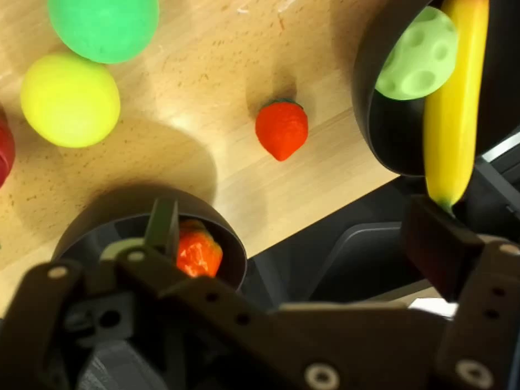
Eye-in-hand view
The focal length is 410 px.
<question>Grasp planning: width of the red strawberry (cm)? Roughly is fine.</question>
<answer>It measures about 4 centimetres.</answer>
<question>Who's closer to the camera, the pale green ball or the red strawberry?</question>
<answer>The pale green ball sits closer.</answer>
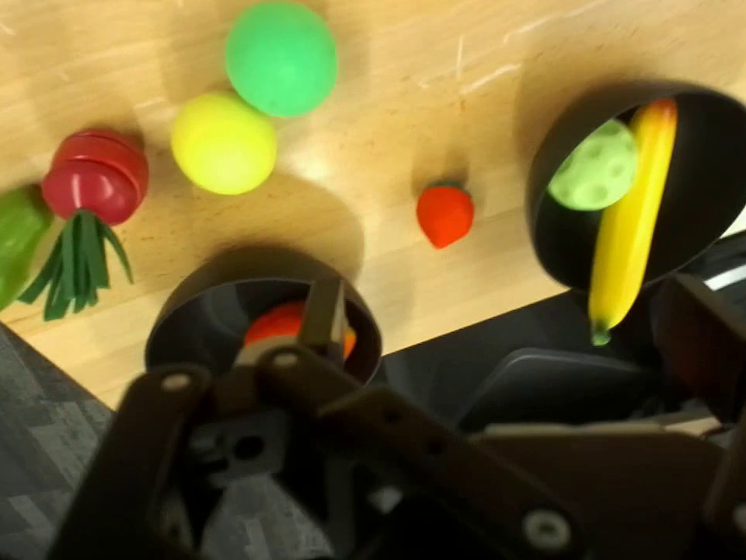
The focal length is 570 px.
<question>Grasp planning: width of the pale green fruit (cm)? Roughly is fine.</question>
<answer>It measures about 6 centimetres.</answer>
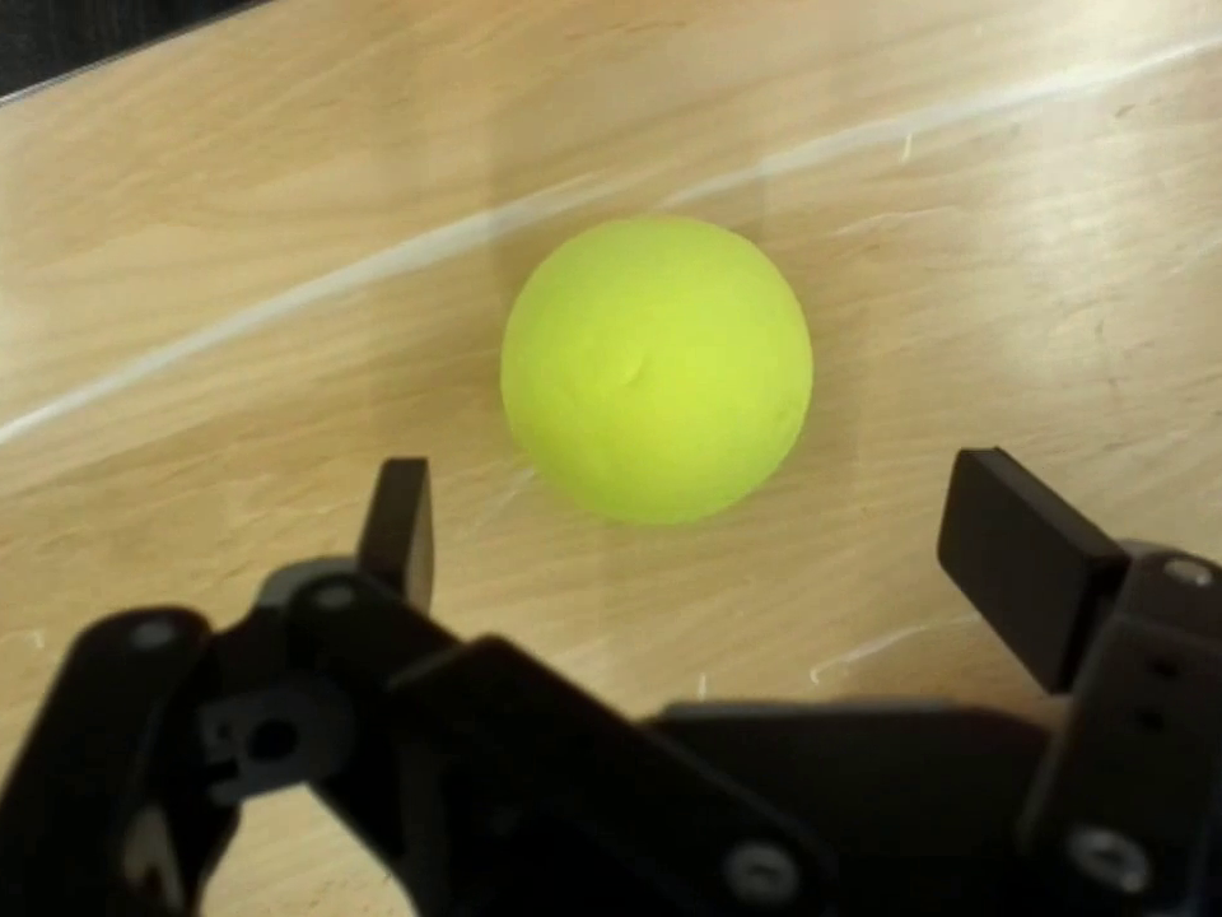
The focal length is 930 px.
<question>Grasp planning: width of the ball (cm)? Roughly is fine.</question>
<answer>It measures about 6 centimetres.</answer>
